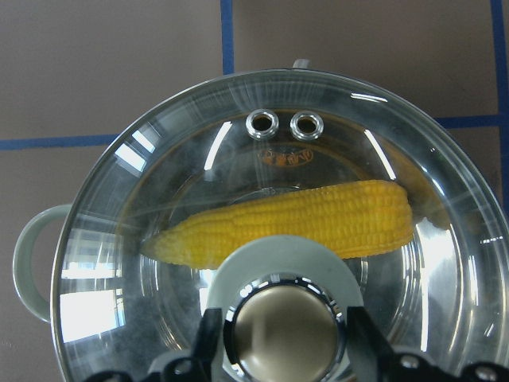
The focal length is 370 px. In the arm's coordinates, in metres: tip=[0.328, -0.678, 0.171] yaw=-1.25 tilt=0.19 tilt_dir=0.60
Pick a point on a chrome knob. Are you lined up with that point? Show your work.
Chrome knob: pixel (285, 330)
Where the gripper would land: (284, 326)
Gap right in the picture ≈ 0.000 m
Gap up in the picture ≈ 0.004 m
Picture right, in the arm's axes = (cos(yaw), sin(yaw)) = (cos(-1.25), sin(-1.25)) = (0.315, -0.949)
Picture up, in the arm's axes = (-sin(yaw), cos(yaw)) = (0.949, 0.315)
Move = gap right * picture right + gap up * picture up = 0.000 * (0.315, -0.949) + 0.004 * (0.949, 0.315) = (0.004, 0.001) m
Target = tip + move = (0.328, -0.678) + (0.004, 0.001) = (0.332, -0.677) m
Distance to move = sqrt(0.004^2 + 0.001^2) = 0.004 m
Lined up (within 0.02 m)? 0.004 < 0.02, so yes
